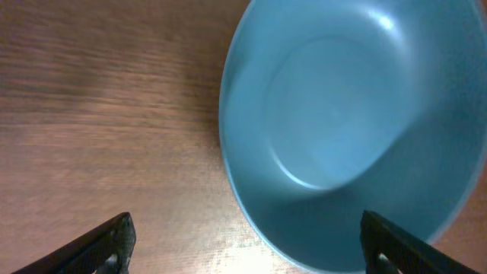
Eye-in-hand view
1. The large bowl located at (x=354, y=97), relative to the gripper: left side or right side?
right
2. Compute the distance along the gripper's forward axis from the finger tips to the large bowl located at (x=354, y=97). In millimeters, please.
127
